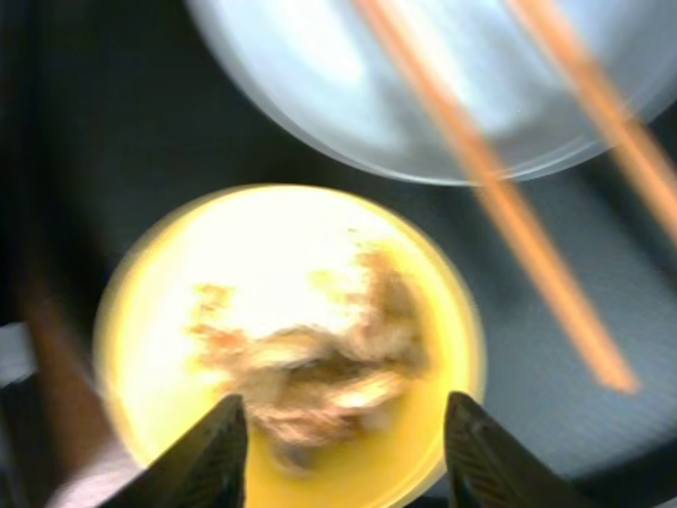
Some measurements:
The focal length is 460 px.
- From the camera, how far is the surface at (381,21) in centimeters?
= 17.5
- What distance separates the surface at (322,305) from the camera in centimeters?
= 18.6
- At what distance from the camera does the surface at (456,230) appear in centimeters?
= 19.1
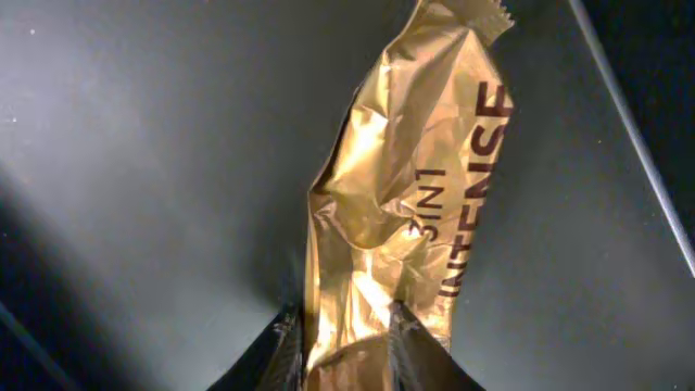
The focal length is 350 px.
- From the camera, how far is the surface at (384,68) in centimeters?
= 7.5
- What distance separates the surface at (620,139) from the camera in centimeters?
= 9.7
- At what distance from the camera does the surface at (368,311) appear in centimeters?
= 8.4
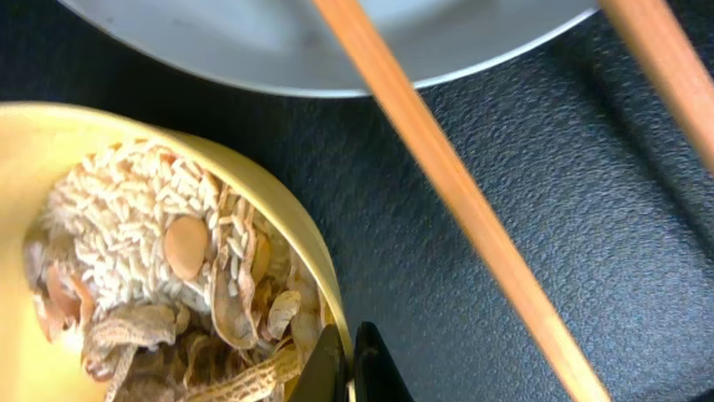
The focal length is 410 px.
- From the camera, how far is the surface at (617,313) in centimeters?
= 12.8
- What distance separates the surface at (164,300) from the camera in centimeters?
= 12.2
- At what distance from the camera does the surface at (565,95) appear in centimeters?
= 10.9
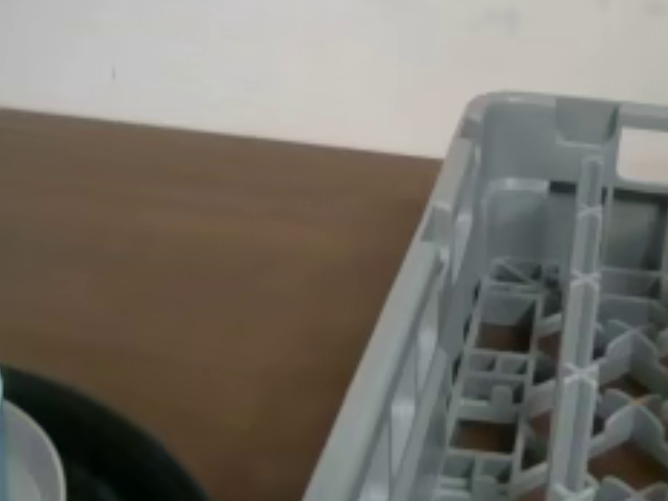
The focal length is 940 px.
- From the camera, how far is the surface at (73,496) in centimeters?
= 34.7
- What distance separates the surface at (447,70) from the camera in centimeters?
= 60.8
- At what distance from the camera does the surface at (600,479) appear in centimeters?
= 34.2
